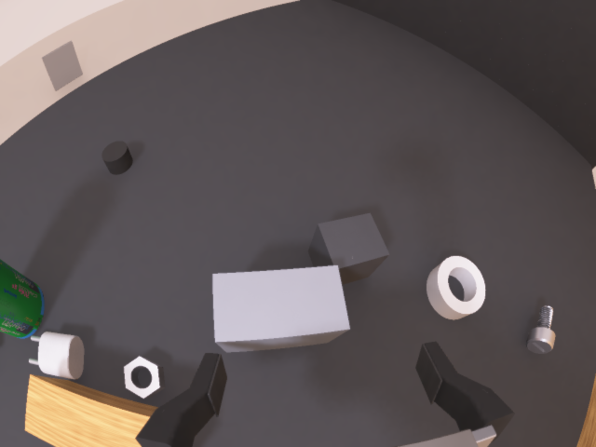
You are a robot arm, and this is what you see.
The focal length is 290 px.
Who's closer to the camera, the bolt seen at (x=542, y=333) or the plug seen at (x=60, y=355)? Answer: plug
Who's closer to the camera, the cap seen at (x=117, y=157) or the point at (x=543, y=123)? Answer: cap seen at (x=117, y=157)
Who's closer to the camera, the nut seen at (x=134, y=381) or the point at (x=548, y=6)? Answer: nut seen at (x=134, y=381)
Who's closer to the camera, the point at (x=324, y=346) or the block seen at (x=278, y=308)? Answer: block seen at (x=278, y=308)
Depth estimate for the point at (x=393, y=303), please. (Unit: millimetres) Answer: 225
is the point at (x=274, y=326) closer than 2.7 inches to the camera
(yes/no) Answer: No.
